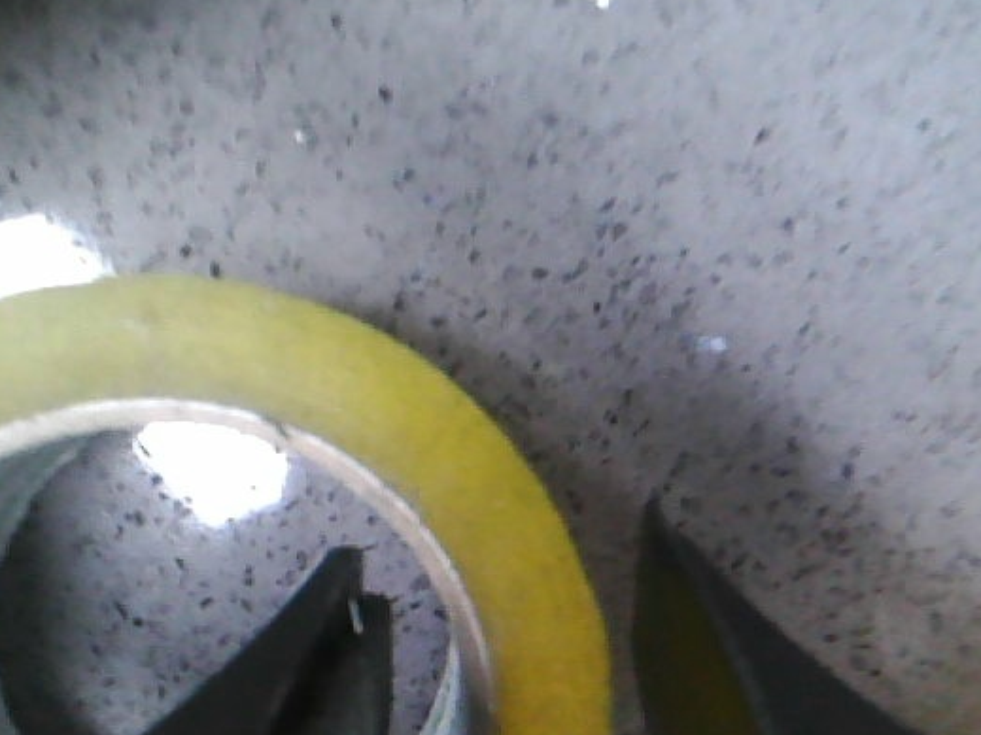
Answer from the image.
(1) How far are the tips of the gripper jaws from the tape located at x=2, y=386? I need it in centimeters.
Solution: Around 6.6 cm.
